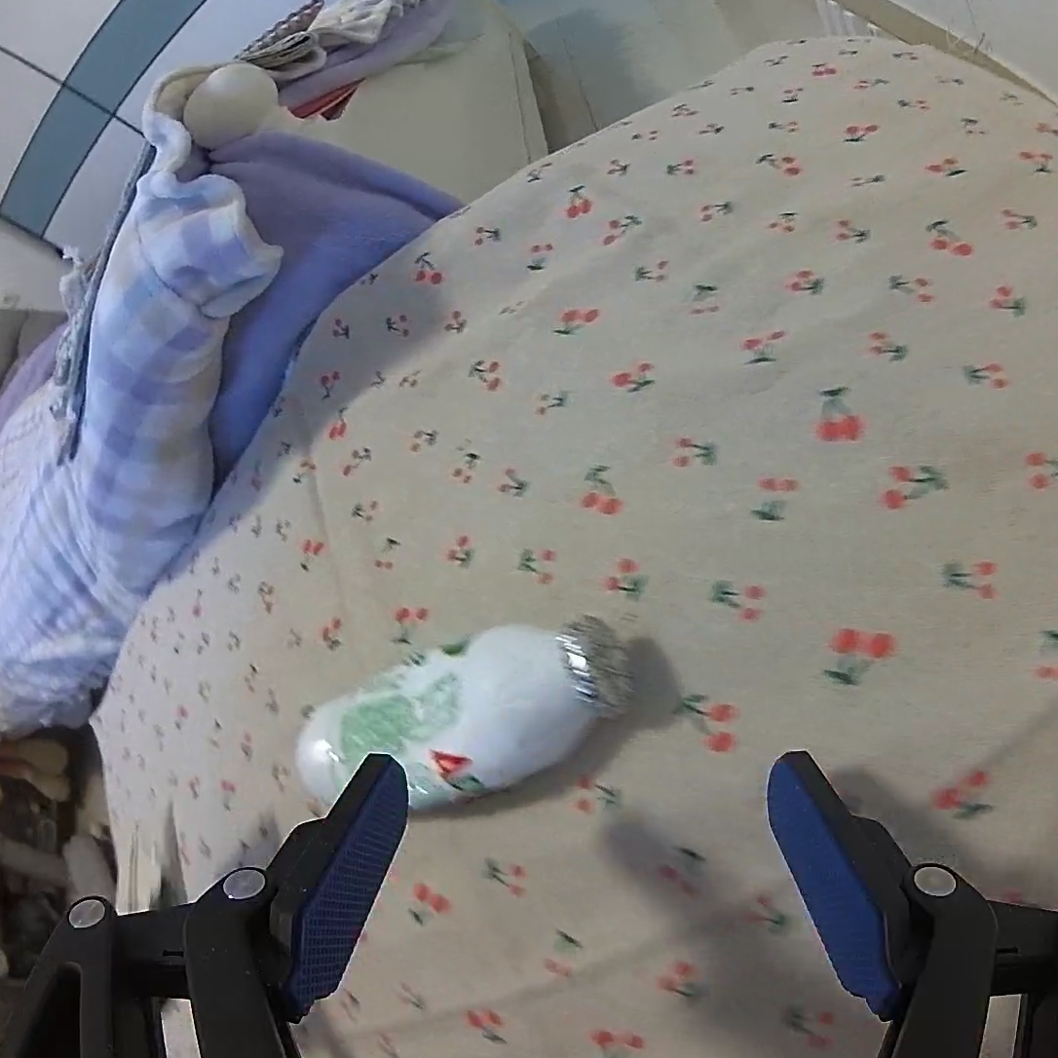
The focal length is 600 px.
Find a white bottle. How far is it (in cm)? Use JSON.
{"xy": [474, 714], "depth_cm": 15.0}
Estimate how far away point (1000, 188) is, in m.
0.14
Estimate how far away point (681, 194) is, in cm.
20.2
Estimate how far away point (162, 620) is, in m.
0.34
